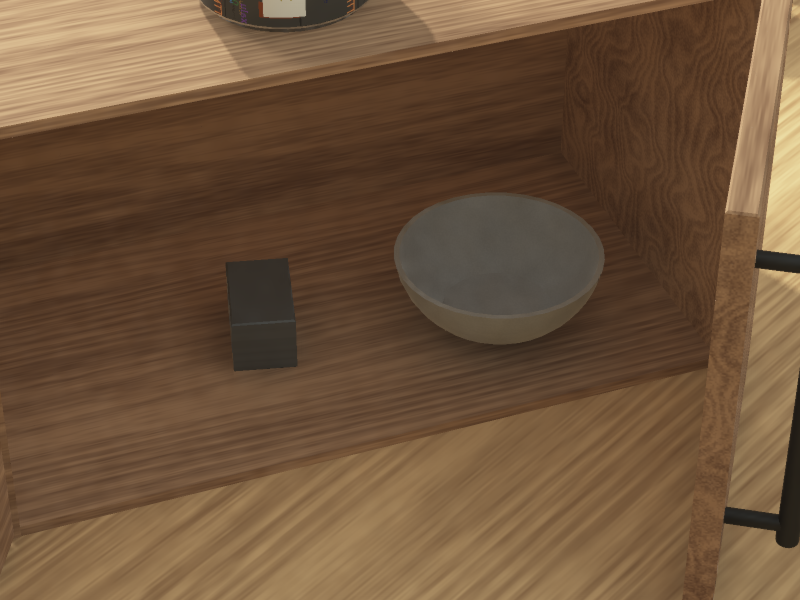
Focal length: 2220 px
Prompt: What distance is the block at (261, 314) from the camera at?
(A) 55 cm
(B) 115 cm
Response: B

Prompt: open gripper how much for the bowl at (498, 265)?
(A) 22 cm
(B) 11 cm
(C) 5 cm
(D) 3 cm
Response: B

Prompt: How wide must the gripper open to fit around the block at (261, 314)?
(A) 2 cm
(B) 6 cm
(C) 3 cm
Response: C

